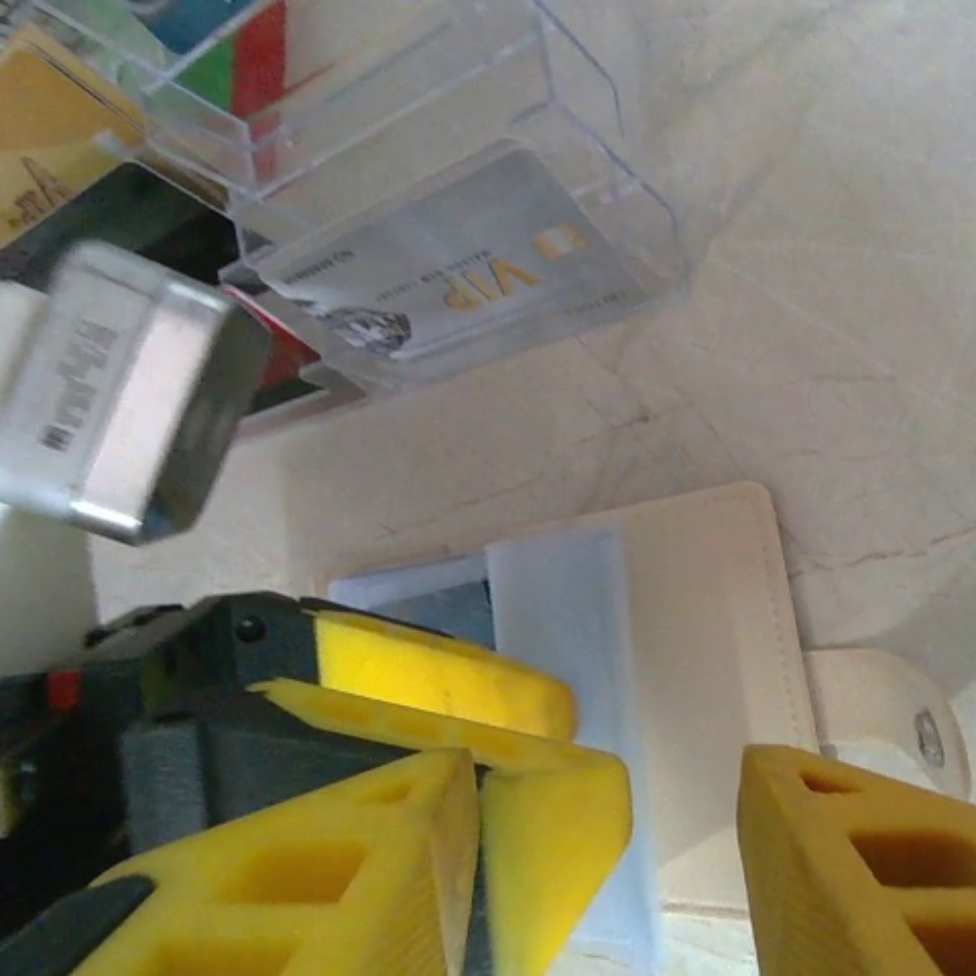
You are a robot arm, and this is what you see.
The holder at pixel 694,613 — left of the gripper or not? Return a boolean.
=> False
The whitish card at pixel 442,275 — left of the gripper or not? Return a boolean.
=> True
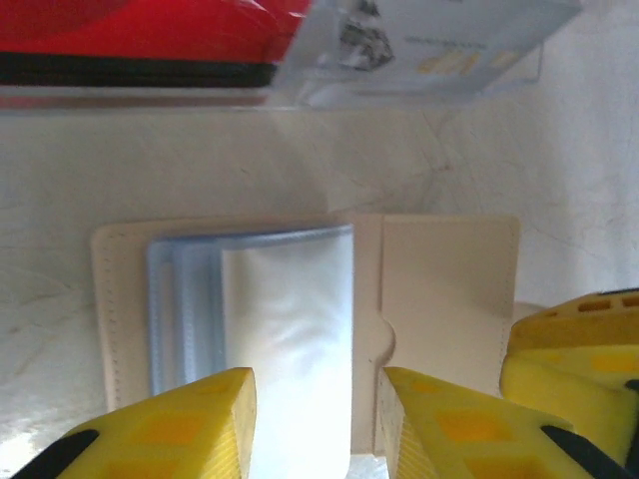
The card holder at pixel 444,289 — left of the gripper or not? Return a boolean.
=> False
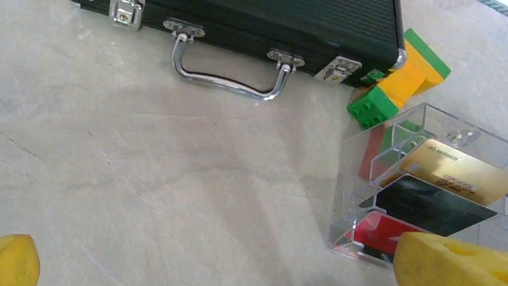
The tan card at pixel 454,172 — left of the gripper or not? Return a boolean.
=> False
